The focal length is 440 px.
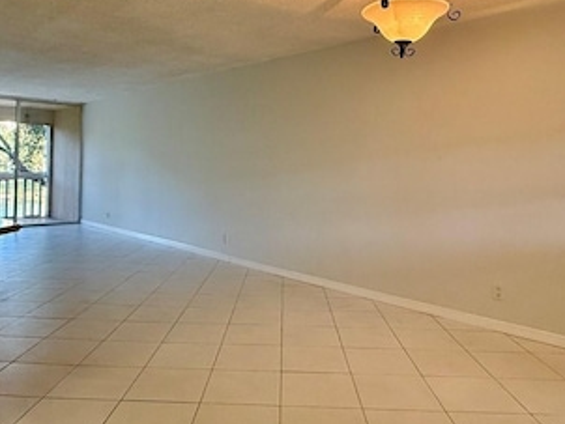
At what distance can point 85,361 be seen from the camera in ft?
9.26

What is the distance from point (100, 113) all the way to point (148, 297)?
16.9 ft

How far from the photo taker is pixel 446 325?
3.69 metres

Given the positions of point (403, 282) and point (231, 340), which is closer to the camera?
point (231, 340)

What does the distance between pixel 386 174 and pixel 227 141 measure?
2.32 metres

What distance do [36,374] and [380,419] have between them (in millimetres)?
1915

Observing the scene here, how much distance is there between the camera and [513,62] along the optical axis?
10.9ft

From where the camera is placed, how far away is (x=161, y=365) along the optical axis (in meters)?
2.81

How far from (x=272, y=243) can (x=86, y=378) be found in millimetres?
2880

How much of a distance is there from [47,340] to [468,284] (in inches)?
126

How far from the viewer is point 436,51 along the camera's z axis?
3688mm

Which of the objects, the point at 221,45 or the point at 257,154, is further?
the point at 257,154

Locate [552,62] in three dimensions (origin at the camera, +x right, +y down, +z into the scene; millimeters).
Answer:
(1953, -1118, 3165)

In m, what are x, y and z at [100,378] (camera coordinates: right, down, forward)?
(-1.04, 0.91, 2.61)

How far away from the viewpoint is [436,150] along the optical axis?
3804 millimetres

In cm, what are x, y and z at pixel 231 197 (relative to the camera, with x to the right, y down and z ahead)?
(-68, -25, 568)

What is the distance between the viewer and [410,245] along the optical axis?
4.05m

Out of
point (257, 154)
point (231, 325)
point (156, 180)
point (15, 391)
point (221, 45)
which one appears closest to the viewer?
point (15, 391)

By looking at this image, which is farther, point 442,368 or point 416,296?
point 416,296

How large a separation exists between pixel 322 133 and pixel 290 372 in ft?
8.43

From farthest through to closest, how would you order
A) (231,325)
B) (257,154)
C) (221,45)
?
(257,154) → (221,45) → (231,325)

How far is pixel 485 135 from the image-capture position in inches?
139

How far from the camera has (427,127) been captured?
3836 millimetres
